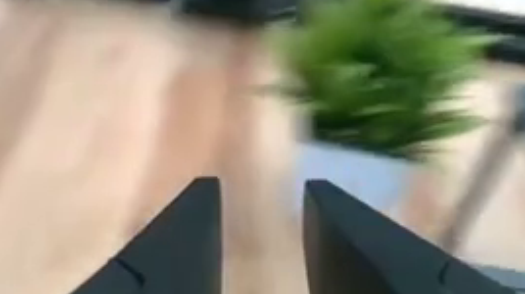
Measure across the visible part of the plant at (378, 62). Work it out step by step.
Actual span ≈ 10.7 cm
Endpoints: (281, 46), (471, 79)
Apparent span = √((471 − 281)² + (79 − 46)²) = 193 px
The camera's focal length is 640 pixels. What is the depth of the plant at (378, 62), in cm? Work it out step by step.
Depth = focal length × actual span / apparent span = 640 × 10.7 / 193 = 35.5 cm
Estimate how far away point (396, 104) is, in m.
0.344
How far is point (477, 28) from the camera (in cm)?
64.8
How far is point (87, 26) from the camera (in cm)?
58.6
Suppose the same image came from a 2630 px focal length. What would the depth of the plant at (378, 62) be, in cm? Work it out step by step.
Depth = focal length × actual span / apparent span = 2630 × 10.7 / 193 = 145.8 cm
